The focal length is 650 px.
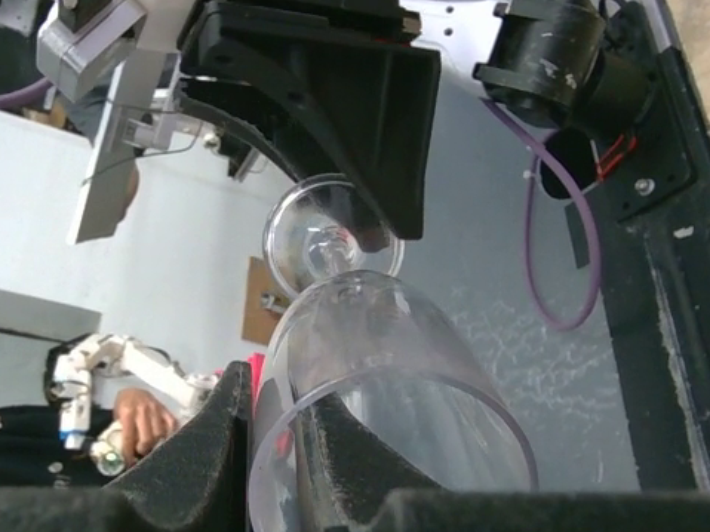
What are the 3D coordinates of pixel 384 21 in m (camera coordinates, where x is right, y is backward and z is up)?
(0.011, -0.279, 0.103)

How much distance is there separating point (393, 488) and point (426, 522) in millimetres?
45

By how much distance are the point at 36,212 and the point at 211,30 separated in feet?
8.133

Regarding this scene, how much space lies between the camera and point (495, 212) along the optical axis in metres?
0.697

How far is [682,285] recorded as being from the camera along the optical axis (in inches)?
19.26

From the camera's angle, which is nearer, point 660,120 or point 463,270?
point 660,120

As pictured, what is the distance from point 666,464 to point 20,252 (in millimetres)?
2394

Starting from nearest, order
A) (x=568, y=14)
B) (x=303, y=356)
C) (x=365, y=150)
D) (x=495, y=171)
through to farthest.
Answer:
(x=303, y=356), (x=365, y=150), (x=568, y=14), (x=495, y=171)

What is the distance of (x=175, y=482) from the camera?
0.245ft

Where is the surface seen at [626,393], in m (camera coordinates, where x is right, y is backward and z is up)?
(0.201, -0.501, -0.096)

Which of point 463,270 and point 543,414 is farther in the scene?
point 463,270

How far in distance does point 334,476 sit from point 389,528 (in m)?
0.047

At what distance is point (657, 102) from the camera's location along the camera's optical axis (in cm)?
54.7

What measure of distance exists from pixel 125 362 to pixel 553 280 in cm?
82.5

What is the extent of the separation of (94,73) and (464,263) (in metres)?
0.522

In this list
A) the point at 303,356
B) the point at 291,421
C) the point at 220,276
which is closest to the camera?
the point at 291,421

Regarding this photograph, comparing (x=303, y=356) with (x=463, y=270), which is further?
(x=463, y=270)

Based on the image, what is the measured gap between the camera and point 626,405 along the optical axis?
0.499m

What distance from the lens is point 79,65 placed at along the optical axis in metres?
0.248

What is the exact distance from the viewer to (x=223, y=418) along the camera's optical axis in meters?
0.100

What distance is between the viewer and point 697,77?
534mm

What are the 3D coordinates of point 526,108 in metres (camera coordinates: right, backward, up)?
(0.128, -0.511, 0.118)

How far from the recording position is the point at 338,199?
0.989ft
